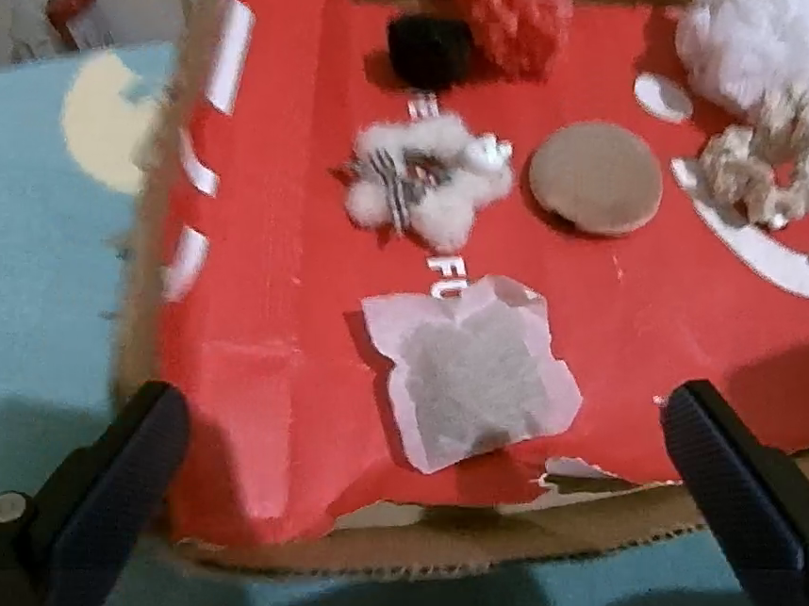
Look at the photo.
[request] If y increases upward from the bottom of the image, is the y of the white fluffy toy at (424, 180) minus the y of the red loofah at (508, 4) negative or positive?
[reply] negative
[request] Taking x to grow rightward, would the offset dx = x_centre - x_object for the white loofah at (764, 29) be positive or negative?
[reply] negative
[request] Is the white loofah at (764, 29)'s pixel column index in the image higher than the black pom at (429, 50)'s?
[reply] yes
